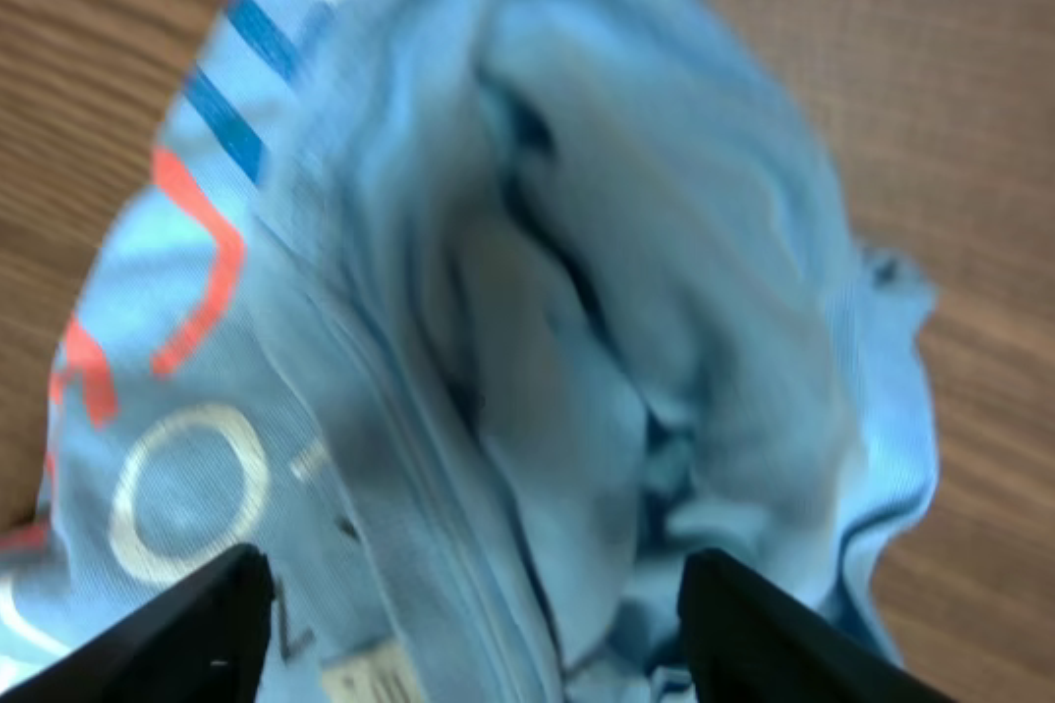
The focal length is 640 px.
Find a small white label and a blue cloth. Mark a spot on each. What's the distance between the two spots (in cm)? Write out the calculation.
Small white label: pixel (368, 674), depth ≈ 11.2 cm
Blue cloth: pixel (486, 356), depth ≈ 11.6 cm
Gap in the image plane ≈ 6.0 cm
Depth gap = 11.6 − 11.2 = 0.4 cm
Straight-line distance = √(gap in the image plane² + depth gap²) = √(6.0² + 0.4²) = 6.0 cm
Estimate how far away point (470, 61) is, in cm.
11.4
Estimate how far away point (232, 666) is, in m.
0.082
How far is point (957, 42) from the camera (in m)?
0.147
